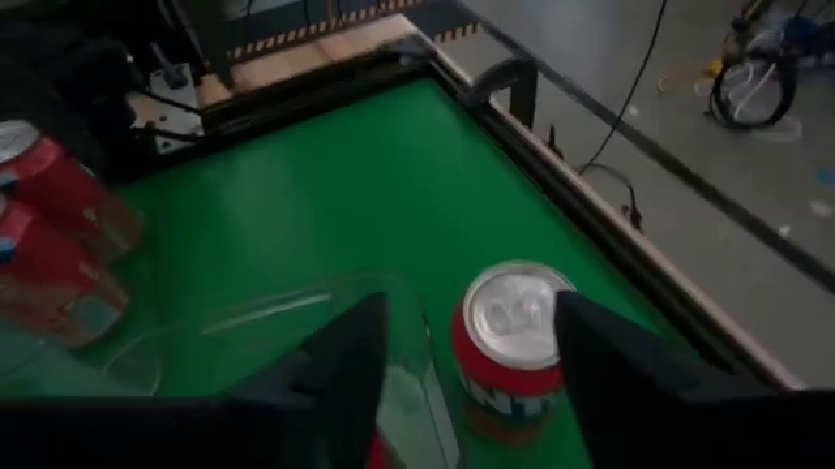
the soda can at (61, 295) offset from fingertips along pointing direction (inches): 6.5
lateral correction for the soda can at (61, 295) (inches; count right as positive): -10.3
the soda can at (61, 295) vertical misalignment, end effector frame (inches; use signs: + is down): 3.4
